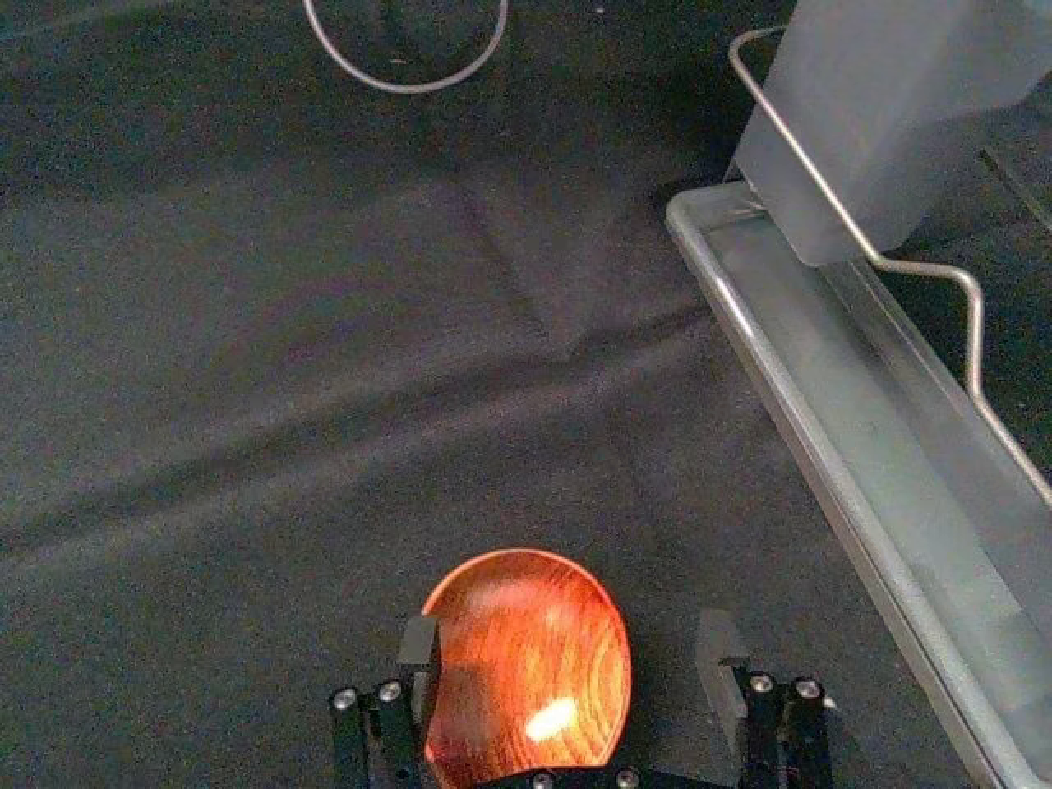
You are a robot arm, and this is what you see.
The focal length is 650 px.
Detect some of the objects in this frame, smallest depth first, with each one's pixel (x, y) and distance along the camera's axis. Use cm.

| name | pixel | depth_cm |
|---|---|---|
| gray plastic box | [888, 99] | 17.2 |
| brown wooden bowl | [536, 661] | 18.9 |
| gray metal tray | [949, 536] | 21.7 |

